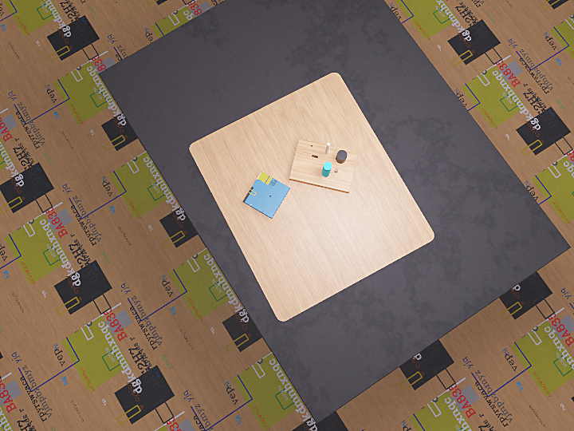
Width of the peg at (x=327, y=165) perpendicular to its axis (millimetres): 17 mm
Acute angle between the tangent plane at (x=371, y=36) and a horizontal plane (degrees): 0°
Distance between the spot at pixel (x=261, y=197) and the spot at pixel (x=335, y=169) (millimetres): 168 mm
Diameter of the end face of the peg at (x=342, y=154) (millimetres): 22 mm
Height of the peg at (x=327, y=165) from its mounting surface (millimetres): 56 mm
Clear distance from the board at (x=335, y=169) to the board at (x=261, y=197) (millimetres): 16 mm
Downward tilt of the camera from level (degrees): 79°
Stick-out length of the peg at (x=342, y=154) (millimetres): 28 mm
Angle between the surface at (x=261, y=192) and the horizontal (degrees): 0°
